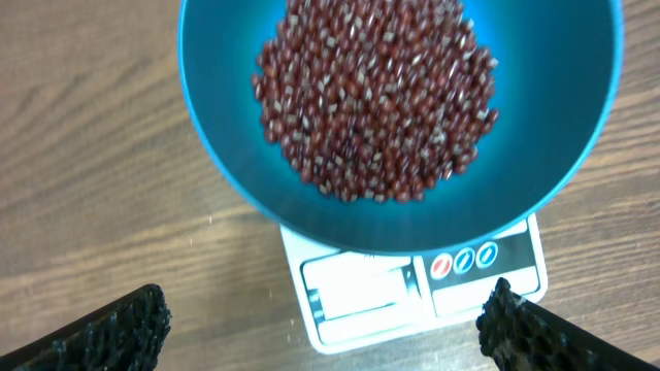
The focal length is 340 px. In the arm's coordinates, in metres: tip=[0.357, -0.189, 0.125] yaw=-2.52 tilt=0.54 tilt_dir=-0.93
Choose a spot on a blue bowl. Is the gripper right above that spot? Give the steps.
Blue bowl: at (553, 39)
Going straight down, the gripper lands at: (331, 256)
Offset right in the image ≈ 0.100 m
Offset up in the image ≈ 0.105 m
Image right, in the arm's axes = (cos(yaw), sin(yaw)) = (cos(-2.52), sin(-2.52)) = (-0.813, -0.582)
Image up, in the arm's axes = (-sin(yaw), cos(yaw)) = (0.582, -0.813)
Move = offset right * image right + offset up * image up = 0.100 * (-0.813, -0.582) + 0.105 * (0.582, -0.813) = (-0.020, -0.144) m
Target = tip + move = (0.357, -0.189) + (-0.020, -0.144) = (0.337, -0.333) m
Length of the move = sqrt((-0.020)^2 + (-0.144)^2) = 0.145 m
Lined up (within 0.02 m)? 0.145 >= 0.02, so no
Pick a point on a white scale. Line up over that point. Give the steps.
White scale: at (374, 299)
Going straight down, the gripper lands at: (331, 256)
Offset right in the image ≈ 0.027 m
Offset up in the image ≈ -0.026 m
Image right, in the arm's axes = (cos(yaw), sin(yaw)) = (cos(-2.52), sin(-2.52)) = (-0.813, -0.582)
Image up, in the arm's axes = (-sin(yaw), cos(yaw)) = (0.582, -0.813)
Move = offset right * image right + offset up * image up = 0.027 * (-0.813, -0.582) + (-0.026) * (0.582, -0.813) = (-0.037, 0.005) m
Target = tip + move = (0.357, -0.189) + (-0.037, 0.005) = (0.320, -0.184) m
Length of the move = sqrt((-0.037)^2 + 0.005^2) = 0.037 m
Lined up already (within 0.02 m)? 0.037 >= 0.02, so no
